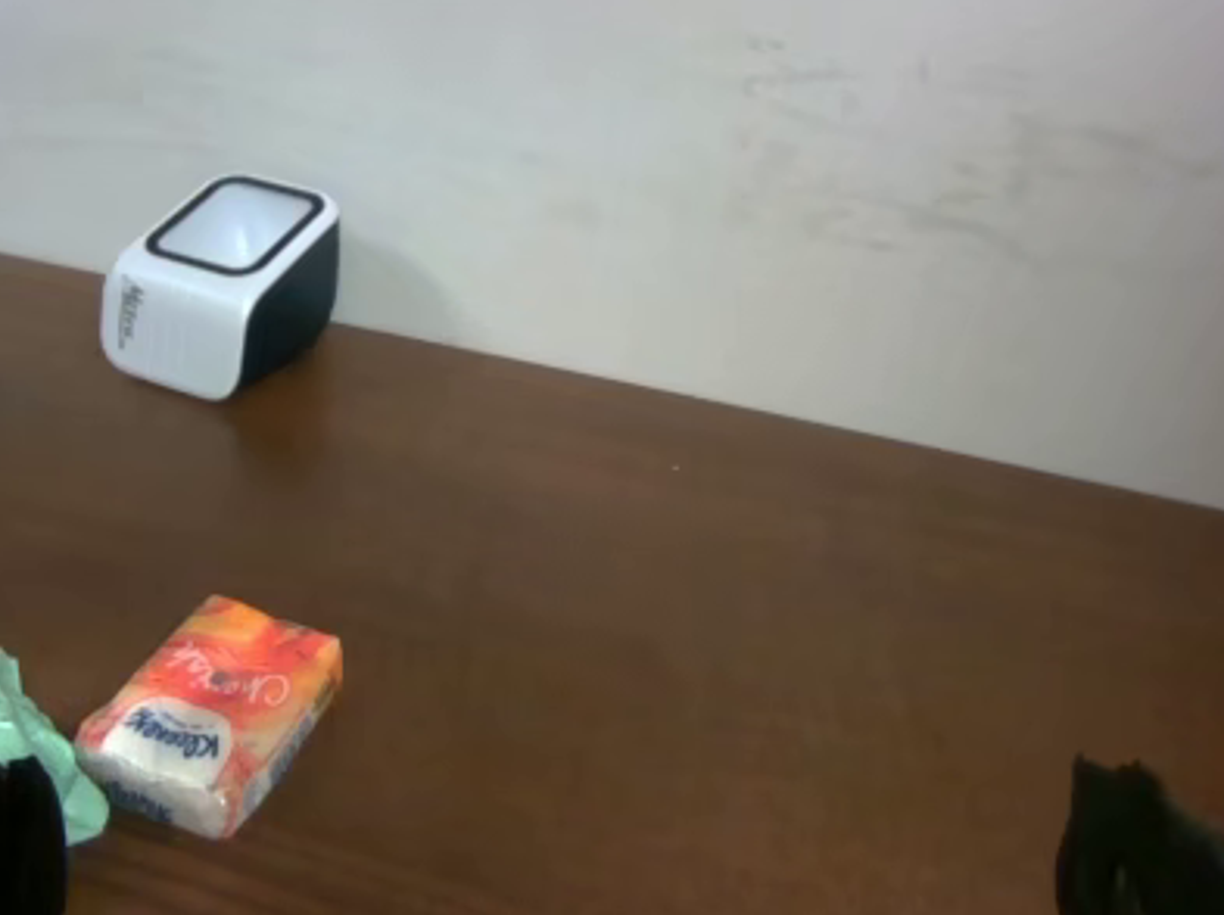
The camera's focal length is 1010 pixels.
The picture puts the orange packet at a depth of 0.297 m.
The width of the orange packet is 0.080 m.
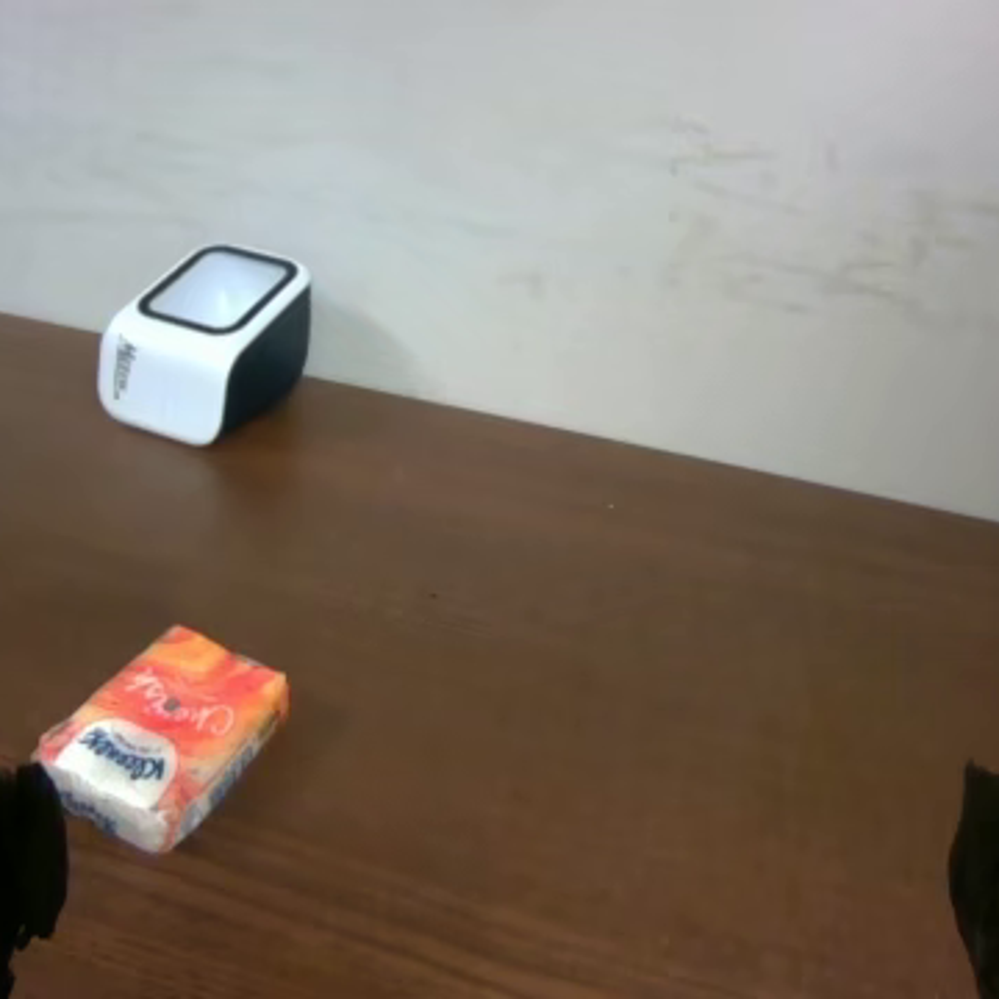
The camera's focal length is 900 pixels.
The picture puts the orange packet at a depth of 0.292 m.
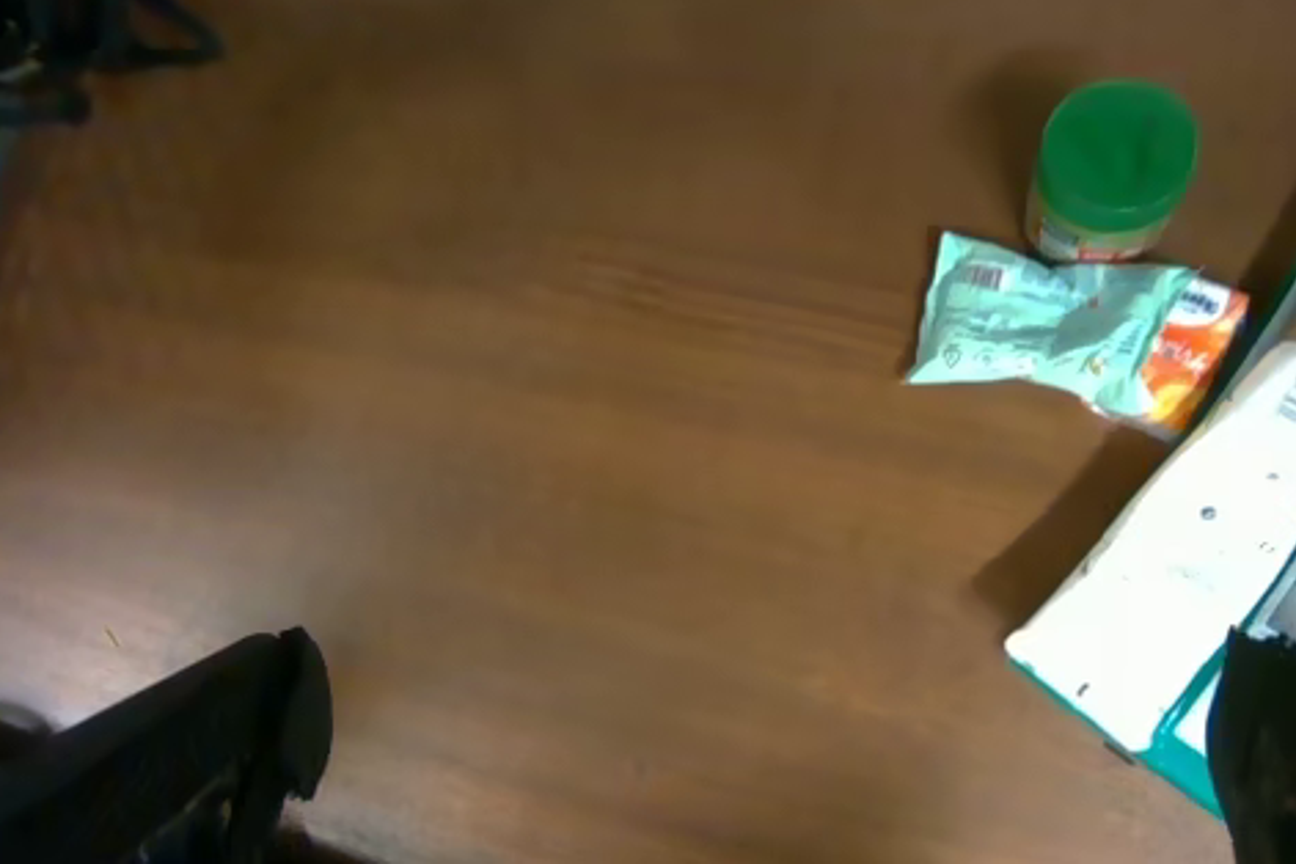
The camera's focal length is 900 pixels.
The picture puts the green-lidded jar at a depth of 0.393 m.
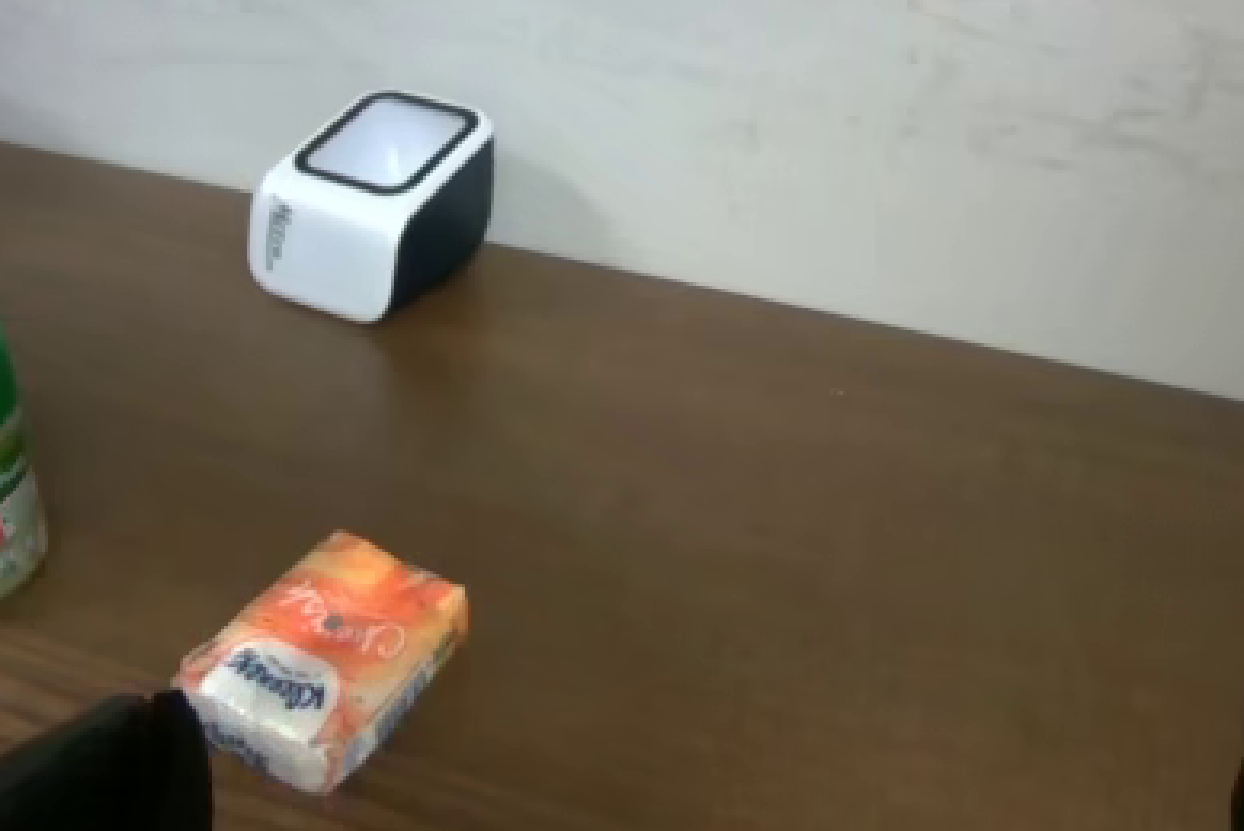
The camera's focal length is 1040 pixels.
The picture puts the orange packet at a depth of 0.292 m.
